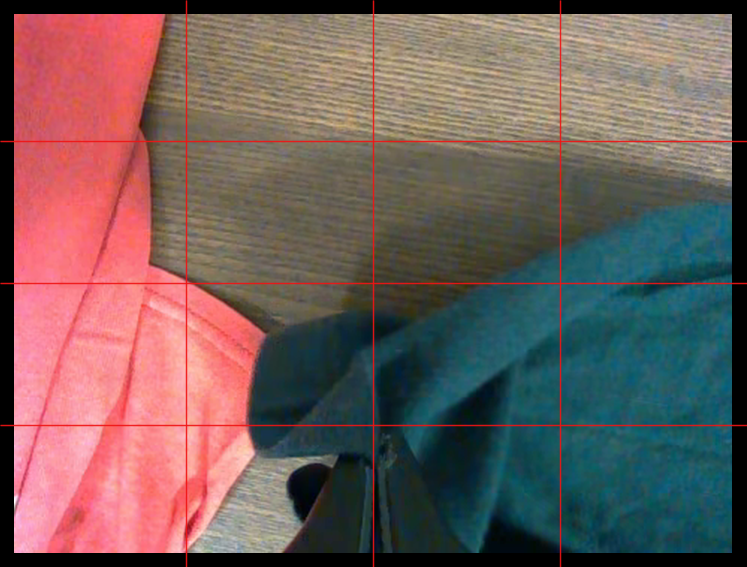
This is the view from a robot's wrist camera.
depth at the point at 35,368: 170 mm
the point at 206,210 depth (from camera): 190 mm
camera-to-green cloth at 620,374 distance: 181 mm
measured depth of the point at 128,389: 179 mm
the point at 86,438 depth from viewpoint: 173 mm
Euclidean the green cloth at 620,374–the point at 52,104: 235 mm
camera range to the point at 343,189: 189 mm
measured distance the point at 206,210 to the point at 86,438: 93 mm
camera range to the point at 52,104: 181 mm
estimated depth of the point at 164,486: 179 mm
